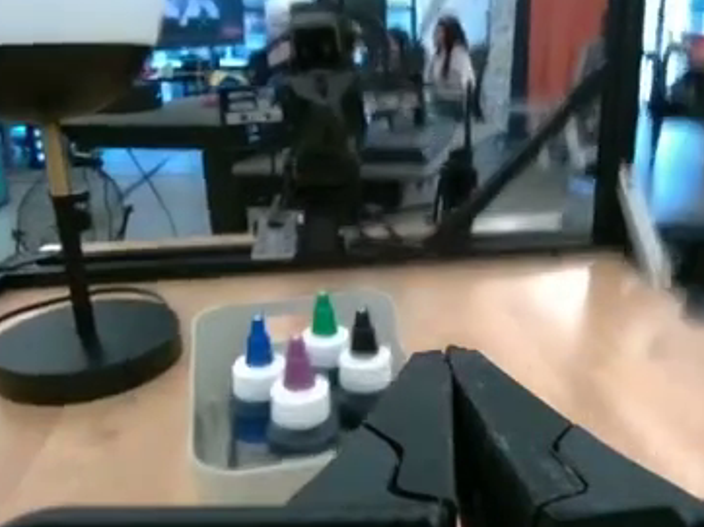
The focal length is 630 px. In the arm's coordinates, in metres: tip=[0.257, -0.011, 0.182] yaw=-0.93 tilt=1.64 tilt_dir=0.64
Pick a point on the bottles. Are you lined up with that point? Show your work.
Bottles: pixel (304, 368)
Where the gripper would land if lowered vertically: below the image
Offset right in the image ≈ -0.047 m
Offset up in the image ≈ 0.165 m
Image right, in the arm's axes = (cos(yaw), sin(yaw)) = (cos(-0.93), sin(-0.93)) = (0.598, -0.802)
Image up, in the arm's axes = (-sin(yaw), cos(yaw)) = (0.802, 0.598)
Move = offset right · image right + offset up · image up = -0.047 · (0.598, -0.802) + 0.165 · (0.802, 0.598) = (0.104, 0.136) m
Goal = tip + move = (0.257, -0.011) + (0.104, 0.136) = (0.361, 0.125) m
Length of the move = √(0.104² + 0.136²) = 0.171 m
Lined up (within 0.02 m)? 0.171 ≥ 0.02, so no
